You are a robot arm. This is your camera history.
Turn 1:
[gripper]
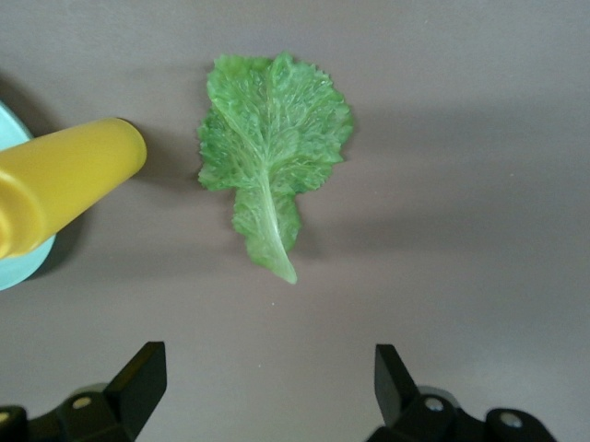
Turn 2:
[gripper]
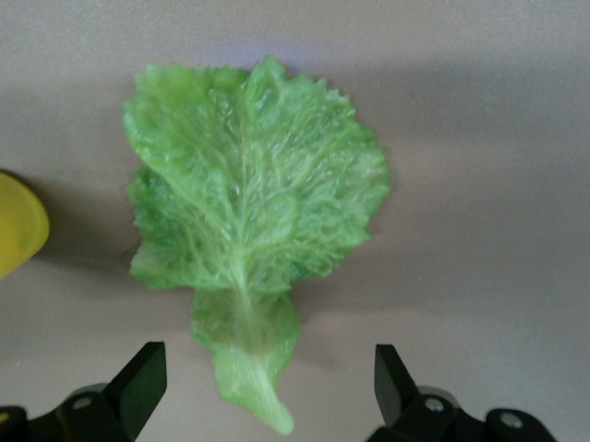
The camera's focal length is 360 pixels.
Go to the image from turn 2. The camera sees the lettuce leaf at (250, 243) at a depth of 0.157 m.
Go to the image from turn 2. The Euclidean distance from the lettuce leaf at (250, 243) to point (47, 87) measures 0.108 m.
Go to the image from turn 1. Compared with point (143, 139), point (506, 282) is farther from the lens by 0.065 m.
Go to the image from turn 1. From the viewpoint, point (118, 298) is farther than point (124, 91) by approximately 0.075 m.
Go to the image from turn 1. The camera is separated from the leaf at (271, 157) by 0.269 m.
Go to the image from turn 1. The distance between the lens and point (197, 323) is 0.357 m.
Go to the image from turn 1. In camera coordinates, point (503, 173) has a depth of 0.302 m.
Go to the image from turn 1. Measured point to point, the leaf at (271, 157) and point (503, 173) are 0.198 m apart.
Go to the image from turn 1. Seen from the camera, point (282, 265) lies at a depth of 0.282 m.
